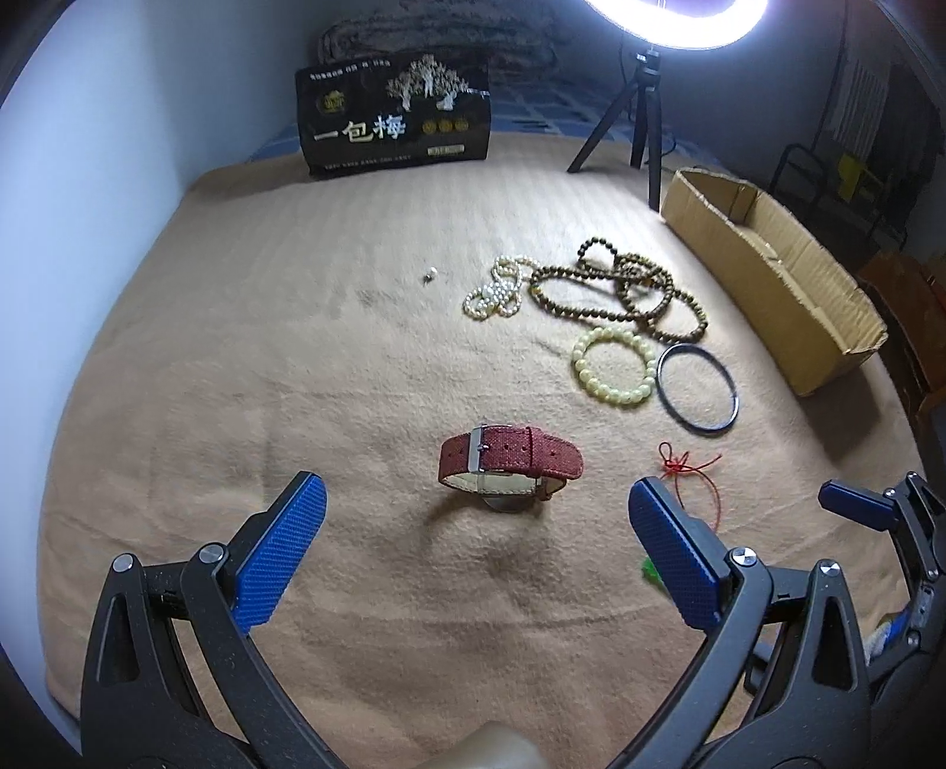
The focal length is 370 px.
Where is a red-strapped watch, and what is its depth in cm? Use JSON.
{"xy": [512, 468], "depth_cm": 13.8}
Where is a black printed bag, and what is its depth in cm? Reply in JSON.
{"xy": [395, 116], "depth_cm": 35.0}
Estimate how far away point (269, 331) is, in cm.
24.0
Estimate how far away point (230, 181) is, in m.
0.402
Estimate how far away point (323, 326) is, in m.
0.243
